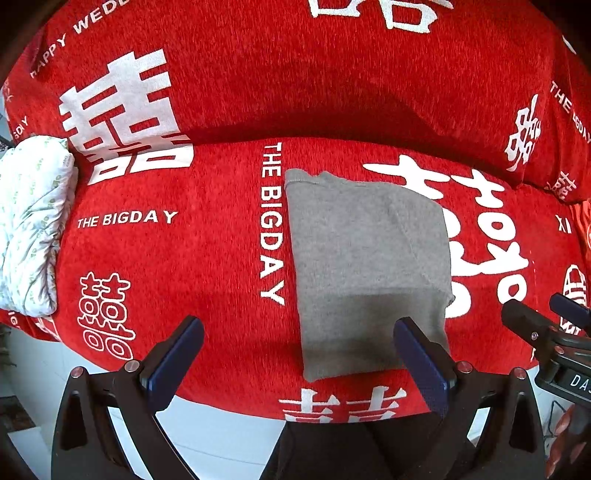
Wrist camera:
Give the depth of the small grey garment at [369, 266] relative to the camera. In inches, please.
That's 10.8 inches.
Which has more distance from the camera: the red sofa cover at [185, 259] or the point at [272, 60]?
The red sofa cover at [185, 259], it's more distant.
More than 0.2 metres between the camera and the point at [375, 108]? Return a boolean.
true
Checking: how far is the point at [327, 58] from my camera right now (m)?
It's 0.237 metres away.
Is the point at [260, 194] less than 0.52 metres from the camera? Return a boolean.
true
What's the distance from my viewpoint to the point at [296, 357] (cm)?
I'd say 29.5 centimetres.
